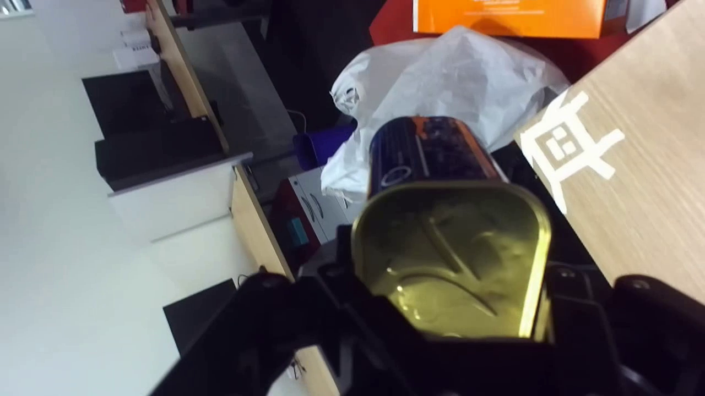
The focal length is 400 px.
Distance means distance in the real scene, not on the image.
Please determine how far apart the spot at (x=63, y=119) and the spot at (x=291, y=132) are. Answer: approximately 1.43 meters
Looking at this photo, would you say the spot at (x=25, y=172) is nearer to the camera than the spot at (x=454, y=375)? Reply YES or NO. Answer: NO
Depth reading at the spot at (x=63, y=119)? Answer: approximately 2.54 meters
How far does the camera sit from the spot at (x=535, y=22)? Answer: approximately 0.53 meters
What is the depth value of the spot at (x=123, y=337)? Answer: approximately 2.20 meters
